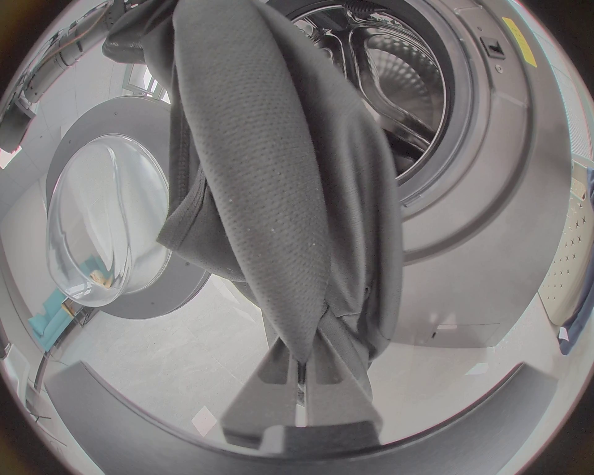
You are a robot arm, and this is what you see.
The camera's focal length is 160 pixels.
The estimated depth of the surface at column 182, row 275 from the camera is 0.260m.
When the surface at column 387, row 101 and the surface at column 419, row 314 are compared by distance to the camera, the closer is the surface at column 419, row 314.
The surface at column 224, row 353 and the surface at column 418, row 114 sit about 0.840m from each other.
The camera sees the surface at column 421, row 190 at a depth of 0.133m.
